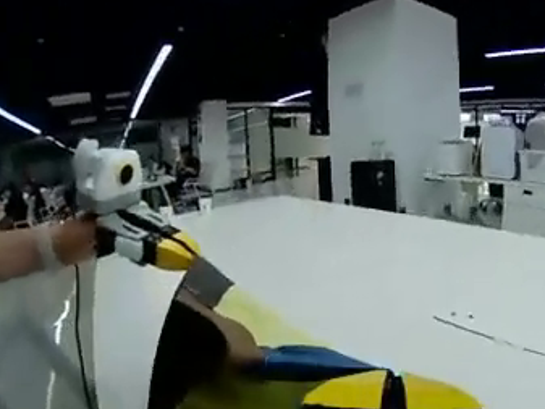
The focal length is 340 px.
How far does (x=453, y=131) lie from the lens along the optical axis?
121.10 inches

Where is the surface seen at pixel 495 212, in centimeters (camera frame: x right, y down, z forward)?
(207.2, 7.3, 270.7)

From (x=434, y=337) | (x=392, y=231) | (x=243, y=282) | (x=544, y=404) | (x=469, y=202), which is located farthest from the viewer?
(x=469, y=202)

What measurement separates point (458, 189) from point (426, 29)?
1660 millimetres

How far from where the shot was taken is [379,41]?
9.383 ft

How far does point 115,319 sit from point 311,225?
839 mm

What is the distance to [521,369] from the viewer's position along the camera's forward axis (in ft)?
1.079

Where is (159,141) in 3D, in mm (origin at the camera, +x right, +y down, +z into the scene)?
(-2213, -1154, 6191)

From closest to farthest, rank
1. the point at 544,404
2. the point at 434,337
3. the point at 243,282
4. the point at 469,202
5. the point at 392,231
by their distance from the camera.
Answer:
the point at 544,404, the point at 434,337, the point at 243,282, the point at 392,231, the point at 469,202

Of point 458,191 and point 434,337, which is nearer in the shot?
point 434,337

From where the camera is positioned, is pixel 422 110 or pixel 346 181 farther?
pixel 346 181

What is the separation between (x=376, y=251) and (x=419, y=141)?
2.374 m

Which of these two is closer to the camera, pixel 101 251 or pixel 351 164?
pixel 101 251

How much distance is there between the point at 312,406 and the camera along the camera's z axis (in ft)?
0.267

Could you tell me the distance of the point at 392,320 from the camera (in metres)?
0.545

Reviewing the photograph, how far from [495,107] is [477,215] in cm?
355.5

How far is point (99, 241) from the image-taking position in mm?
353

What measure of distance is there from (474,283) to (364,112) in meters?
2.734

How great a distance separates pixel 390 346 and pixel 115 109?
6630 millimetres

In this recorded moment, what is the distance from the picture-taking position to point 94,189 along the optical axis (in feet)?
1.105

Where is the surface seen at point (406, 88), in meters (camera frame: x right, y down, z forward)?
(1.174, -1.089, 2.826)

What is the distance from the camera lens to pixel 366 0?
3010 millimetres

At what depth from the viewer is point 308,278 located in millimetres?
792
